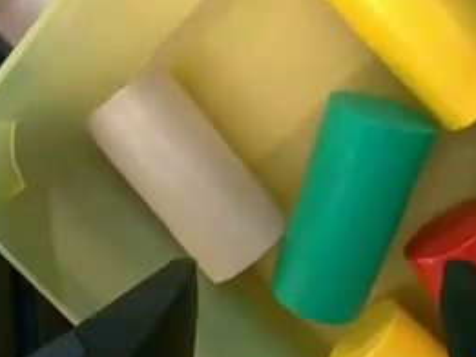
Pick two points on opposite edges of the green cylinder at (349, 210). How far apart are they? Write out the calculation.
Real size ≈ 2.8 cm
Edge pixels: (299, 193), (396, 226)
Size in pixels = sqrt((396 - 299)^2 + (226 - 193)^2) = 102 px
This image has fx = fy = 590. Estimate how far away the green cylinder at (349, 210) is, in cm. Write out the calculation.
Depth = focal length * real size / size in pixels = 590 * 2.8 / 102 = 16.2 cm
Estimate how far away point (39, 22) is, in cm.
11.8
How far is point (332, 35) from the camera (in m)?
0.169
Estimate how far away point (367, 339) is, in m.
0.176
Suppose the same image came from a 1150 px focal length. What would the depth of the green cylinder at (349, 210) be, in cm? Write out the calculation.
Depth = focal length * real size / size in pixels = 1150 * 2.8 / 102 = 31.6 cm
